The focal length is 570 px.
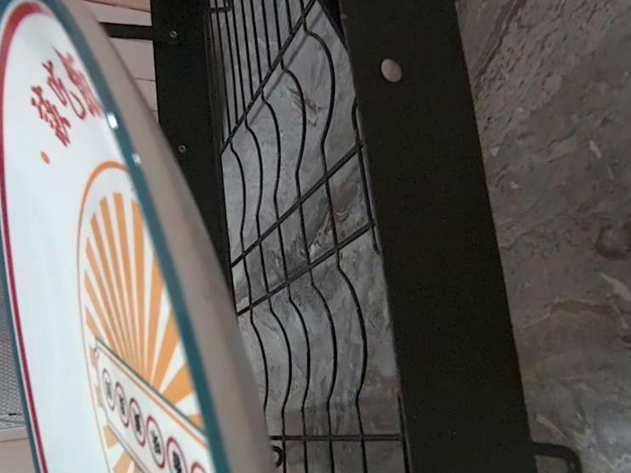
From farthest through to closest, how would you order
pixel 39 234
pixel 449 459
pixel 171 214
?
pixel 39 234 > pixel 449 459 > pixel 171 214

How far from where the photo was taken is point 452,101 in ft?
0.68

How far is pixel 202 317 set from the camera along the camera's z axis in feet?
0.22

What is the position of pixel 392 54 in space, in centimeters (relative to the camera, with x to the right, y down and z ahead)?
(2.5, -5.7, 20.2)

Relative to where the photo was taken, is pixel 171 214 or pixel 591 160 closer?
pixel 171 214

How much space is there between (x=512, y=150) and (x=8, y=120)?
0.18 metres

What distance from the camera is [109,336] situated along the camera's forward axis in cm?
16.3

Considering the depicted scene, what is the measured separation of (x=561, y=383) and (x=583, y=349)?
0.02 metres

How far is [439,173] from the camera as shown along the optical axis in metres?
0.20

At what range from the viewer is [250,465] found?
0.06 m

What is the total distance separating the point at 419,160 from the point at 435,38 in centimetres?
4.7

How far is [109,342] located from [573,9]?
7.09 inches

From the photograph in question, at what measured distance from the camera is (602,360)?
0.19 meters

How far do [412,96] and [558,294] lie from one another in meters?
0.08

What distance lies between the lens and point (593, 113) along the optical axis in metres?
0.19

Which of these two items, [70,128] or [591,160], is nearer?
[70,128]

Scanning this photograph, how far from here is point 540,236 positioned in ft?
0.69

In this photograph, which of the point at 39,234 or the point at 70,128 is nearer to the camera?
the point at 70,128

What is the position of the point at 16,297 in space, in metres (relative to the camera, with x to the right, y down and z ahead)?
(-0.120, 0.023, 0.223)

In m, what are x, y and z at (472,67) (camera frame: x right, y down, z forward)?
(0.063, -0.064, 0.244)

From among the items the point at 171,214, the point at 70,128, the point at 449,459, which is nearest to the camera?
the point at 171,214

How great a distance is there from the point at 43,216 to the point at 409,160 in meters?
0.12

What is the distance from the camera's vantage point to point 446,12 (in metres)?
0.22
